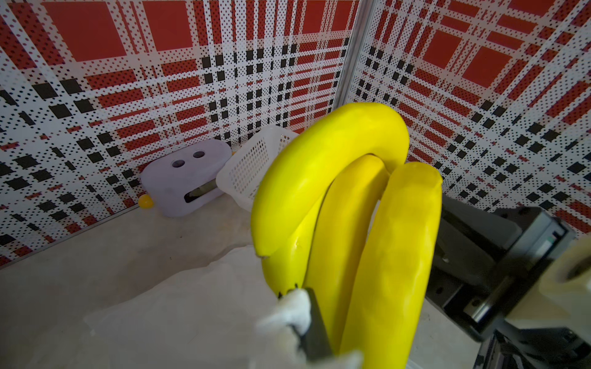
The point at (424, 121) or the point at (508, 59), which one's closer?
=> the point at (508, 59)
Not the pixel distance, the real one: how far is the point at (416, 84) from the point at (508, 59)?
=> 20.3 centimeters
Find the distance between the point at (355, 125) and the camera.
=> 12.1 centimeters
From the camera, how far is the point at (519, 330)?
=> 15.5 centimeters
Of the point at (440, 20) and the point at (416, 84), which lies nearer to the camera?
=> the point at (440, 20)
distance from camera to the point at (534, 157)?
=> 51.3 centimeters
